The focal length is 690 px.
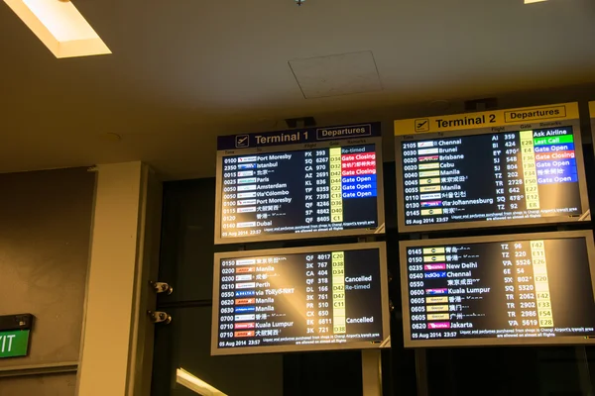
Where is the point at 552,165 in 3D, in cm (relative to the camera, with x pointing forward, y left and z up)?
(325, -121, 15)

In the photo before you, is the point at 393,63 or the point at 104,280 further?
the point at 104,280

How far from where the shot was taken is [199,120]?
3.70 meters

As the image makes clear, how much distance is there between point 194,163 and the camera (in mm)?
4188

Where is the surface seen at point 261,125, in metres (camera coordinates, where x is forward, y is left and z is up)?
(3.80, 0.20, 0.40)

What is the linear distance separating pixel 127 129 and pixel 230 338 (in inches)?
51.7

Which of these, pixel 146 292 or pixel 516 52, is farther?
pixel 146 292

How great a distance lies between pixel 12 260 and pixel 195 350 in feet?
3.99

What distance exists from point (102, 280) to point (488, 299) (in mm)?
2129

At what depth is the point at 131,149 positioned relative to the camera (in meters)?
4.02

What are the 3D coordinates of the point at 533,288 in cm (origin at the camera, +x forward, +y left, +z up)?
(308, -106, -41)

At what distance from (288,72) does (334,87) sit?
264 mm

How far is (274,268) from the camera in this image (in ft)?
11.1

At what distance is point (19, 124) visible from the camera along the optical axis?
12.2 ft

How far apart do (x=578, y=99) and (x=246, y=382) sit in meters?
2.35

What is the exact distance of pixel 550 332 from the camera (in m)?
2.99

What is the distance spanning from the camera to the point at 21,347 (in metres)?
3.86

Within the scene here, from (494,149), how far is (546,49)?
0.52 meters

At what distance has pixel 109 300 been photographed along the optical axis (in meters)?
3.85

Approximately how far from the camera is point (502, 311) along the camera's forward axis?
10.1 feet
